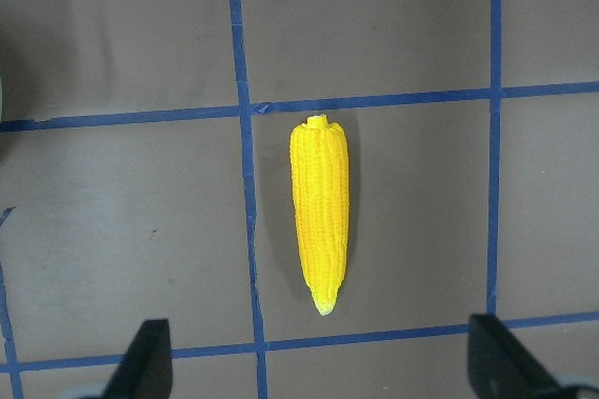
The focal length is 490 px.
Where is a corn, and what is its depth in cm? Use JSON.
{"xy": [318, 150], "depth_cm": 42.4}
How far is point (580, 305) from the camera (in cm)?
51.6
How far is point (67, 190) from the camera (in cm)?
46.1
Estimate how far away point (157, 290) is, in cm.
48.6
